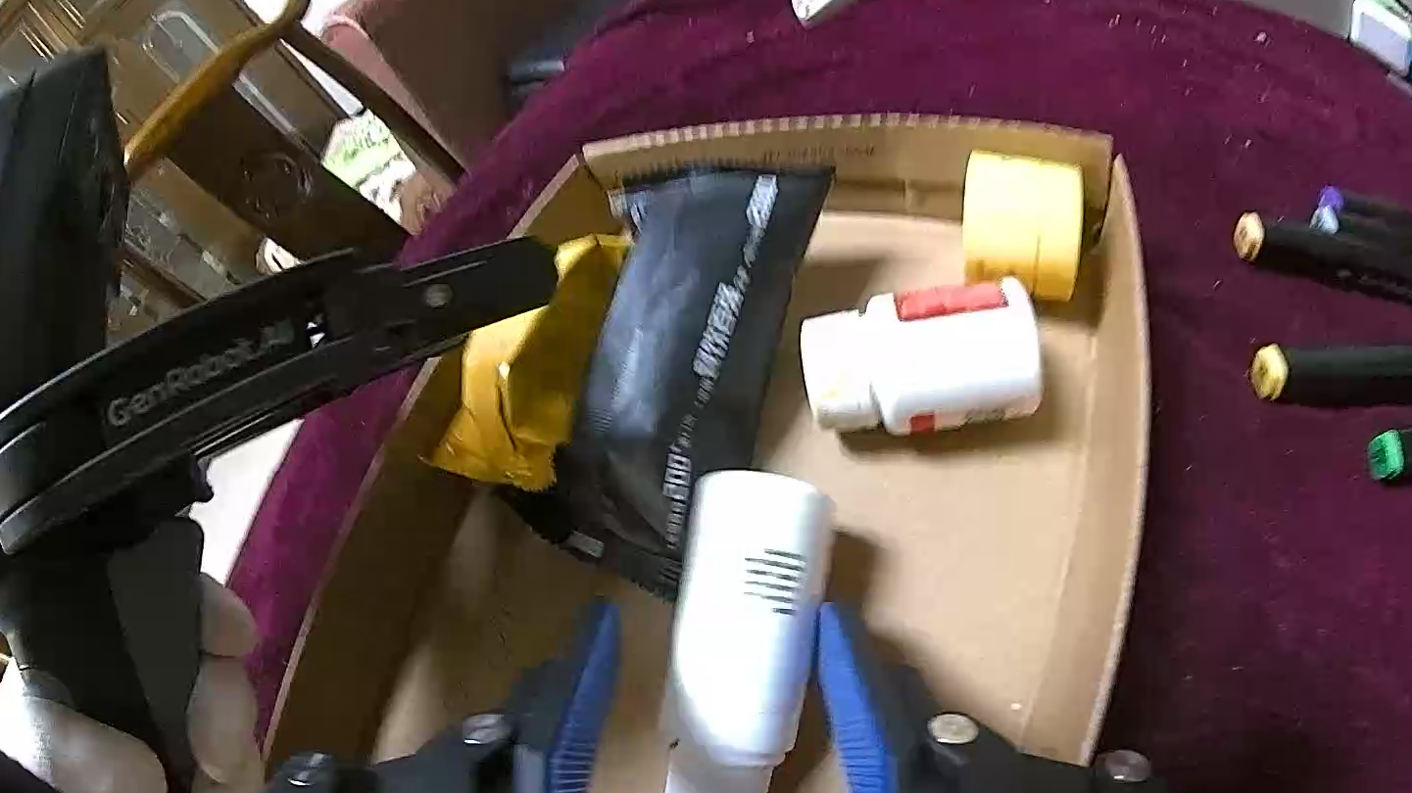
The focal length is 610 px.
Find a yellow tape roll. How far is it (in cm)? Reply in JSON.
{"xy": [1025, 223], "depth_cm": 12.9}
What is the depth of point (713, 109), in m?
0.266
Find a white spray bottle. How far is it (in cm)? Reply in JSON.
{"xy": [746, 615], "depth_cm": 11.4}
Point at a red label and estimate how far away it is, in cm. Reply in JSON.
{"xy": [950, 301], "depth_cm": 12.5}
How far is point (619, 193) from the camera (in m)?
0.167
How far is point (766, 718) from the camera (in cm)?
11.0
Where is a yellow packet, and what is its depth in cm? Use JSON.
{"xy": [520, 390], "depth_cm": 15.0}
